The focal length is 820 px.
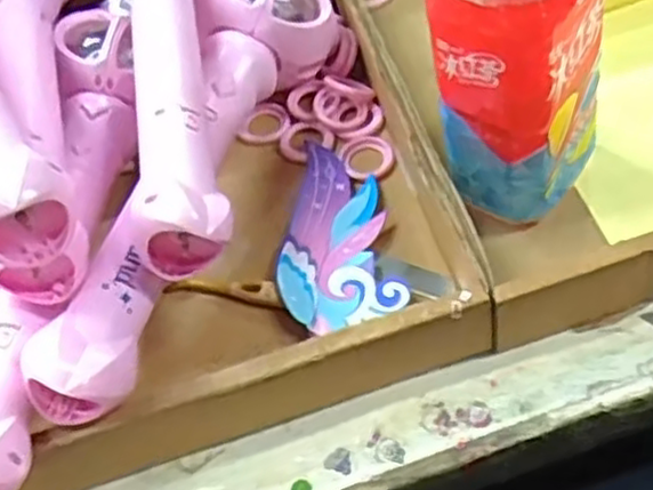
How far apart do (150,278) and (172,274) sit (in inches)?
0.43

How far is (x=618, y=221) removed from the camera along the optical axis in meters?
0.504

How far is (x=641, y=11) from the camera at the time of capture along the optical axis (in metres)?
0.604

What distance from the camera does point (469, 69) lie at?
0.417m

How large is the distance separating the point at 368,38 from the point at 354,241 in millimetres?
145

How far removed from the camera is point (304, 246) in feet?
1.695

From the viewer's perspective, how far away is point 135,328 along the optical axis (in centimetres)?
42.2

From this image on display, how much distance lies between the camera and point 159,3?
19.86 inches

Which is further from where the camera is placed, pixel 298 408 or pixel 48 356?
pixel 298 408

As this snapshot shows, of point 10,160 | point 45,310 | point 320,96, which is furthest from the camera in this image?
point 320,96

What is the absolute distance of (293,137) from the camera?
0.582 m

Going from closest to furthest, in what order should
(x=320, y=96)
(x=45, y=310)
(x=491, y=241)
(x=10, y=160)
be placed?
1. (x=10, y=160)
2. (x=45, y=310)
3. (x=491, y=241)
4. (x=320, y=96)

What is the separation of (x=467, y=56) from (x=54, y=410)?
26.5 centimetres

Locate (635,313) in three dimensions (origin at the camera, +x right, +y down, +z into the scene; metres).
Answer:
(0.182, 0.040, 0.465)

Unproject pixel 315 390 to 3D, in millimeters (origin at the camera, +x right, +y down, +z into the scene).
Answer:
(-5, 79, 450)

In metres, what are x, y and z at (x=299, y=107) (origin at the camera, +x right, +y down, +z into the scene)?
(-0.018, -0.098, 0.603)

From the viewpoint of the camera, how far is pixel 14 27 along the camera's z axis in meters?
0.523

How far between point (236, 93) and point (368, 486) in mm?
247

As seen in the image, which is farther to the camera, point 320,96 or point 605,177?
point 320,96

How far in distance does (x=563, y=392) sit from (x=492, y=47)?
192 mm

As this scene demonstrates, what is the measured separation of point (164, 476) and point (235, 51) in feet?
0.847

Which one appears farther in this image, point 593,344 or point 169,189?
point 593,344

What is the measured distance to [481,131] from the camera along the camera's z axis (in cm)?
45.0
